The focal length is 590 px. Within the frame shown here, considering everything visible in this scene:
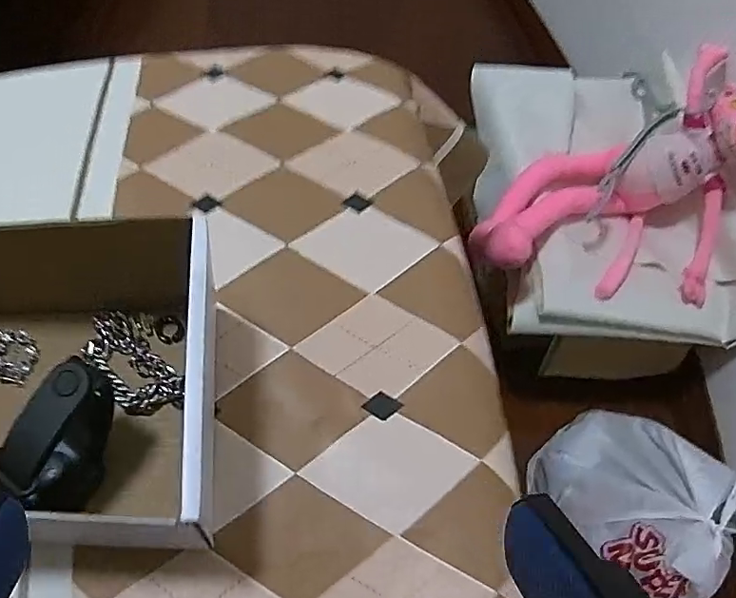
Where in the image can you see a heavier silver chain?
[130,364]

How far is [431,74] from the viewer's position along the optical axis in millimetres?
1119

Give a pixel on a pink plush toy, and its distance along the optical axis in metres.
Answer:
(641, 181), 0.668 metres

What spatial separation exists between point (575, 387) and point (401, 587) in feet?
1.97

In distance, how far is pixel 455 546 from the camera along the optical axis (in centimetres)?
22.9

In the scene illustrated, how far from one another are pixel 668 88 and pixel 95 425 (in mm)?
817

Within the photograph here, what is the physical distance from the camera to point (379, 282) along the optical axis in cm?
29.5

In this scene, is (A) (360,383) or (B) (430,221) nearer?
(A) (360,383)

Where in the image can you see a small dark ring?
(169, 328)

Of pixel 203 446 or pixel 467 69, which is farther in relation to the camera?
pixel 467 69

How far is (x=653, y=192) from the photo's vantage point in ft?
2.19

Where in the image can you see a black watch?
(65,436)

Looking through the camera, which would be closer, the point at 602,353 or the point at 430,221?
the point at 430,221

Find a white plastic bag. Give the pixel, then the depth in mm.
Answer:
(641, 511), 544 mm

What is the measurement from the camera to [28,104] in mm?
333

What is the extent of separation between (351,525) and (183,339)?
0.11 meters

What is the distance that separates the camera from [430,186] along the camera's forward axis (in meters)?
0.34

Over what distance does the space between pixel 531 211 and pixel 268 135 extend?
0.37 m

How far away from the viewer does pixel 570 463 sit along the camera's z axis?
637 mm

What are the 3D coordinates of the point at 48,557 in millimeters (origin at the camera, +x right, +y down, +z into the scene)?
(-128, 107, 199)

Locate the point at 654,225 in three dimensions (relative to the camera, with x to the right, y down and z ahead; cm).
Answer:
(38.4, -9.9, 70.9)

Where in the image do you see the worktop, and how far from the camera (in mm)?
[347, 445], 248 mm

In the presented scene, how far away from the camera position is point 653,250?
27.07 inches
